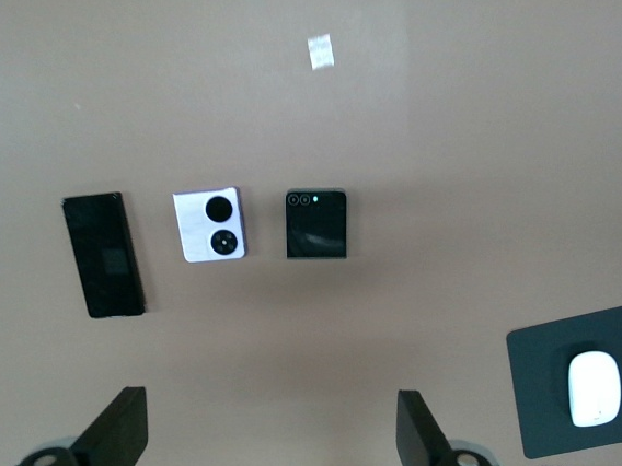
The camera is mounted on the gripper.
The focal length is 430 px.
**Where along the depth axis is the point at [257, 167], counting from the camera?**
It's 19.4 inches away.

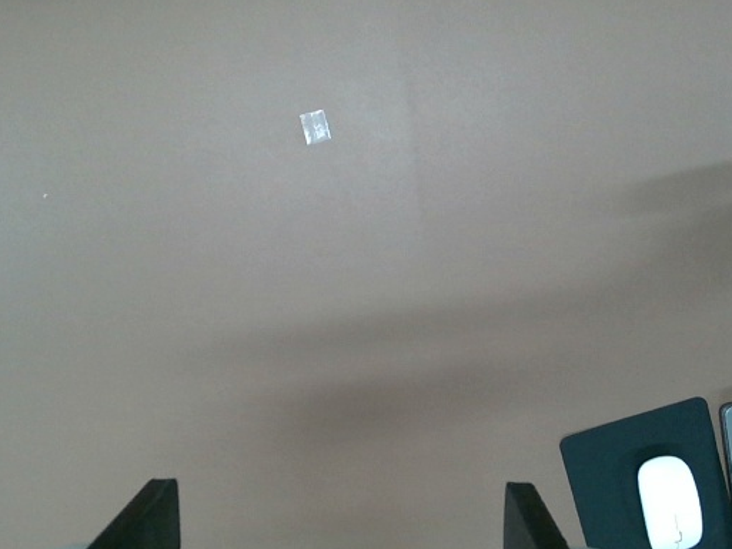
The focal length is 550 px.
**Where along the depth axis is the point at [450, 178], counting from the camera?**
It's 21.6 inches away.

